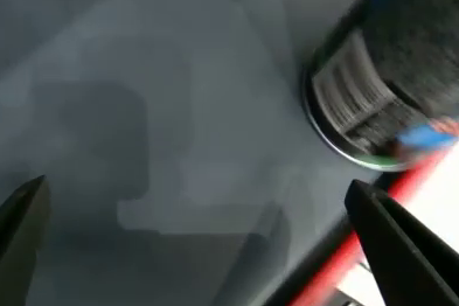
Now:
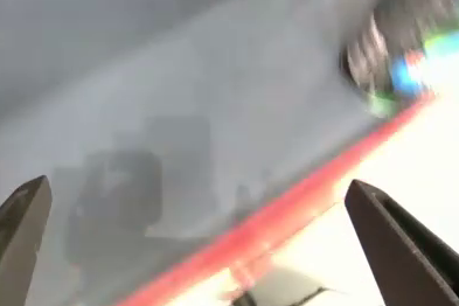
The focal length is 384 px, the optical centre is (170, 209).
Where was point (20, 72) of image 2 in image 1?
out of view
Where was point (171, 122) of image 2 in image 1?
[65, 233]
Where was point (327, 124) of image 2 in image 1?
[324, 188]
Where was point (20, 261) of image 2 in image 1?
on the gripper
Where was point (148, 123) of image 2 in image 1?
hidden
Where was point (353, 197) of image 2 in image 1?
on the gripper
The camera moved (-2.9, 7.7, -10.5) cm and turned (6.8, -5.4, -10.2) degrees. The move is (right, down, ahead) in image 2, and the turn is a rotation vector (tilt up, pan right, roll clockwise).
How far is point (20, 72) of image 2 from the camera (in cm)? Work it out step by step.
Same point in image 1: out of view, so can't triangulate
Depth by eye ≈ 26.1 cm
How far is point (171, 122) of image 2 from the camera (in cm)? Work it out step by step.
Same point in image 1: (65, 233)
Lens distortion: small
Corrected for the turn = (65, 233) rotated by (-6.8, 5.4, 10.2) degrees = (95, 262)
Disparity in y = 262 - 122 = 140 px
Pixels from centre = 262 - 209 = 53 px
Depth = (focal length * move down - pixels from centre * move ahead) / disparity = (384 * 7.7 - 53 * (-10.5)) / 140 = (2956.8 - (-556.5)) / 140 = 3513.3 / 140 = 25.1 cm
